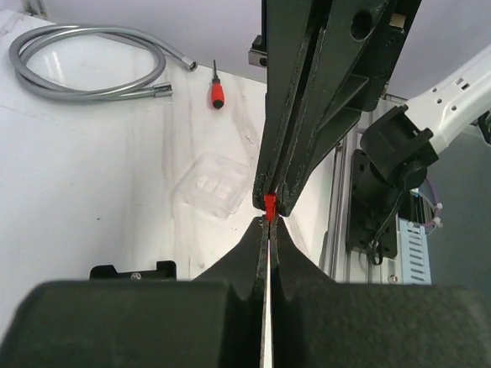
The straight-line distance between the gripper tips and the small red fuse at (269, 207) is 1.7 cm.
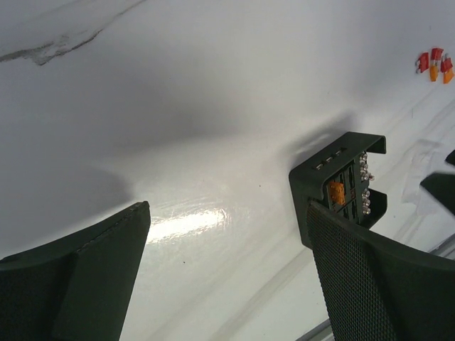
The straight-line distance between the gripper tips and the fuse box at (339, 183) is 11.8 cm.
